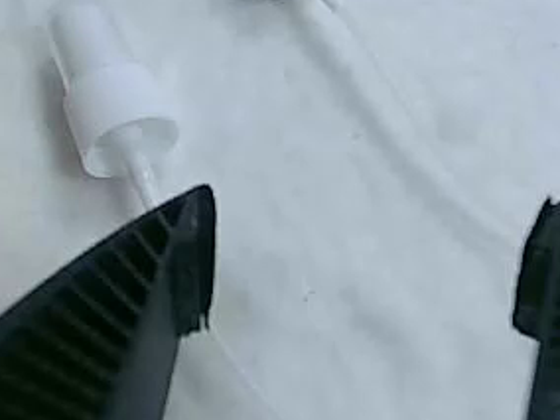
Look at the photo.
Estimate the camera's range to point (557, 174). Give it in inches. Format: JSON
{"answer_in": 8.9}
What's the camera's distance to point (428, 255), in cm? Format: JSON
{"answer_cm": 21.5}
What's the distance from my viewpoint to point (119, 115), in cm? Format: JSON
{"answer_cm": 20.4}
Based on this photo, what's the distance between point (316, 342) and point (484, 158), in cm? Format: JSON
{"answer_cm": 6.5}
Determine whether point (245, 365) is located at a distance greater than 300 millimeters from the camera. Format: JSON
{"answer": false}
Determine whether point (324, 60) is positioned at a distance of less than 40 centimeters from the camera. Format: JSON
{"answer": true}
